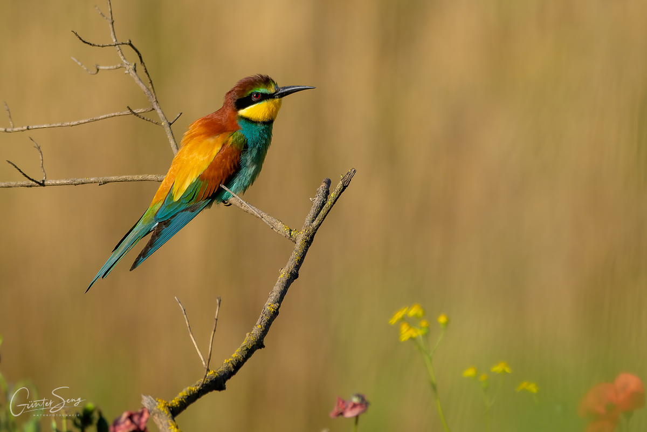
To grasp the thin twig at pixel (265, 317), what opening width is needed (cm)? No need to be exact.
1 cm
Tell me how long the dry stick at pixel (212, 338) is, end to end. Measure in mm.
70 mm
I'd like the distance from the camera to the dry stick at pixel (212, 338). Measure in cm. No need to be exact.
61 cm
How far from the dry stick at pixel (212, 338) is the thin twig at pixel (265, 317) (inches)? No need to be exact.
3 in
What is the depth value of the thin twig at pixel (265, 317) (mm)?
679 mm
